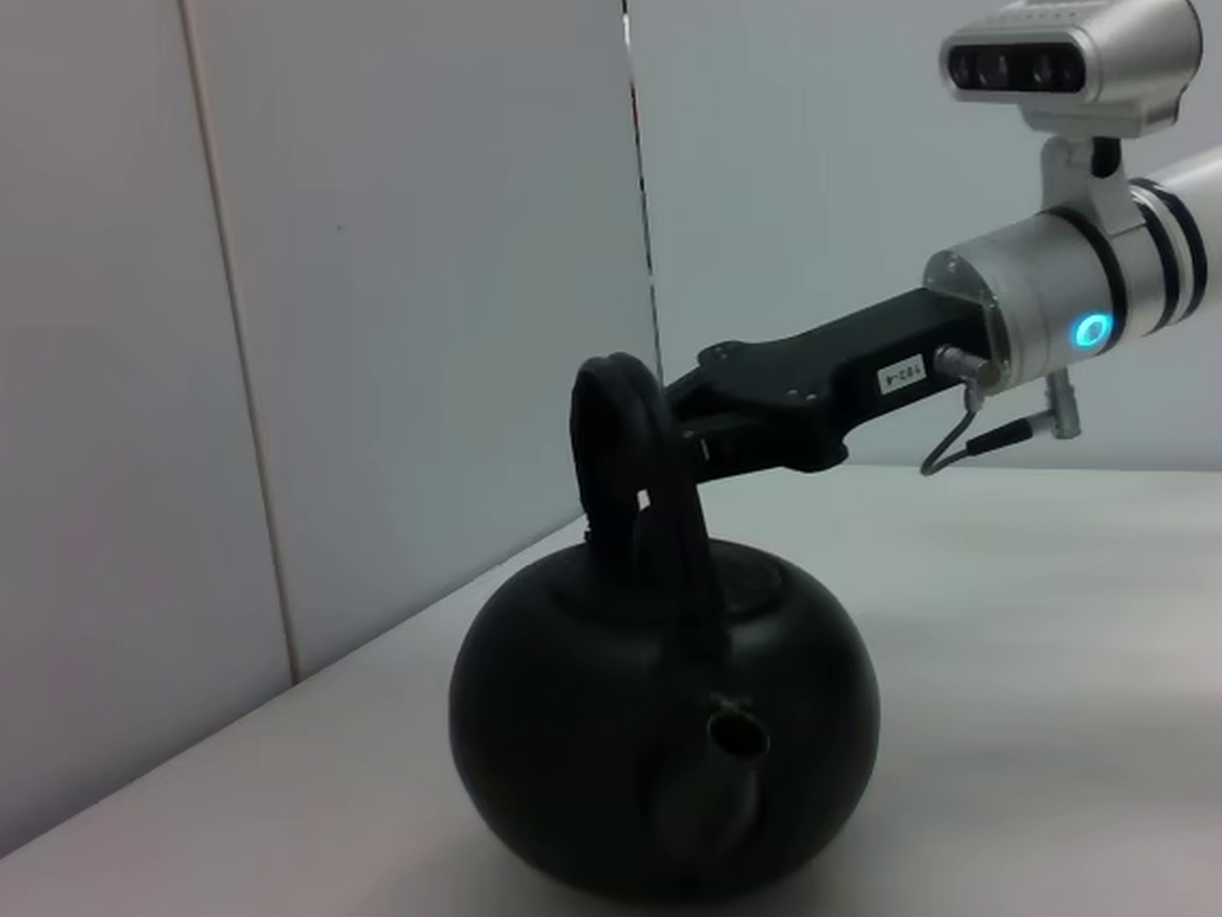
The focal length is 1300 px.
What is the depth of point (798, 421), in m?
0.43
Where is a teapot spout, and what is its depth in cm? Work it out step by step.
Location: (702, 811)
Edge pixels: (667, 851), (767, 729)
Apparent span = √((767 - 667)² + (851 - 729)²) = 158 px
True span ≈ 4.3 cm
Distance = focal length × true span / apparent span = 1300 × 4.3 / 158 = 35.4 cm
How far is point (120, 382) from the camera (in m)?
0.53
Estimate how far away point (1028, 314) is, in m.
0.43
